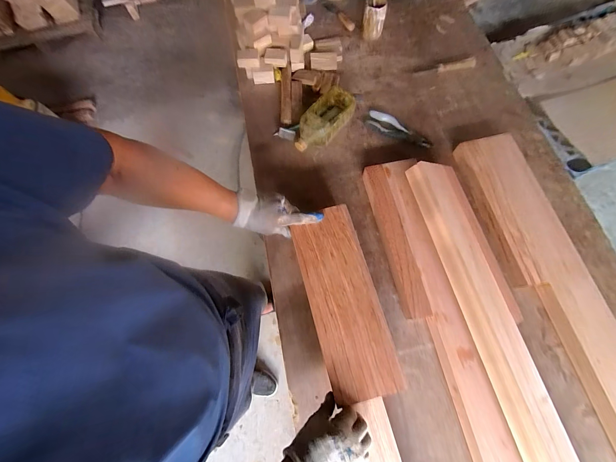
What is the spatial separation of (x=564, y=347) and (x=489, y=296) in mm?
231

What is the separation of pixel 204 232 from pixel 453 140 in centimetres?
122.3

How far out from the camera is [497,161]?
25.55 inches

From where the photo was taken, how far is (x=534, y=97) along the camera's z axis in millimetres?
1419

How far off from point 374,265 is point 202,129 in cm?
166.2

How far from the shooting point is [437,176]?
586mm

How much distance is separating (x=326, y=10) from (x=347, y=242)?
899 millimetres

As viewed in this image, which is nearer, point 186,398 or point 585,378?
point 186,398

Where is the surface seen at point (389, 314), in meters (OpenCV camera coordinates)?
(0.187, 0.191, 0.592)

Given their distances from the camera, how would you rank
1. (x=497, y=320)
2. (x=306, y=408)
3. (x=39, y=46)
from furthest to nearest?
1. (x=39, y=46)
2. (x=306, y=408)
3. (x=497, y=320)

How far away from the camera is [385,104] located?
77.0 cm

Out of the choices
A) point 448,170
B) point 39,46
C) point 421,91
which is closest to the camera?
point 448,170

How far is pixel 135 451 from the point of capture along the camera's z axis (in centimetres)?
19.7

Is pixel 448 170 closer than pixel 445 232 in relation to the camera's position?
No

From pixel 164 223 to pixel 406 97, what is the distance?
1.28 meters

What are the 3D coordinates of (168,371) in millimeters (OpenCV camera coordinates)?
(-137, 138, 254)

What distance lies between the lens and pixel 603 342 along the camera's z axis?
506mm

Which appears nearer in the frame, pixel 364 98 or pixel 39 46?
pixel 364 98

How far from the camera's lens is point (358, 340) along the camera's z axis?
492 millimetres

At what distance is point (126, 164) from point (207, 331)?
0.802ft

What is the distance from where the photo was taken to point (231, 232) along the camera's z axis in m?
1.42

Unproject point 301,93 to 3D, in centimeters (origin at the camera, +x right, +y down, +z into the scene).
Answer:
(-1.9, -42.3, 79.9)

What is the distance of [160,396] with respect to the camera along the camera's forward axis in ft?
0.78
